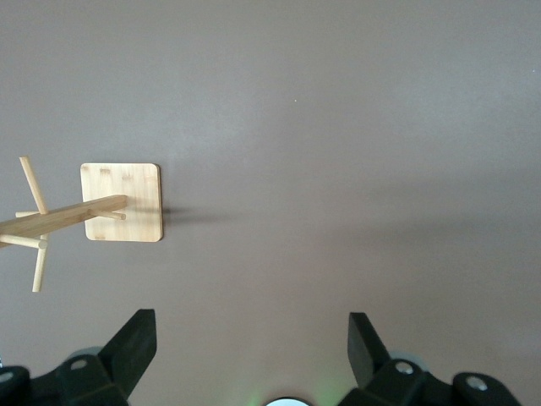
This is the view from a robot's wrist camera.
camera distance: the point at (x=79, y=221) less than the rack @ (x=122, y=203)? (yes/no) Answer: Yes
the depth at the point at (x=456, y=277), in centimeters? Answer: 65.6cm
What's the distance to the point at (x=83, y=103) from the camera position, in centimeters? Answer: 64.6cm
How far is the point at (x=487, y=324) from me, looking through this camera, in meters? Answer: 0.668m
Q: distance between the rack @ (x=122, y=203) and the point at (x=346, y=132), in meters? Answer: 0.461m
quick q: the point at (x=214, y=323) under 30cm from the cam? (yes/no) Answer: No
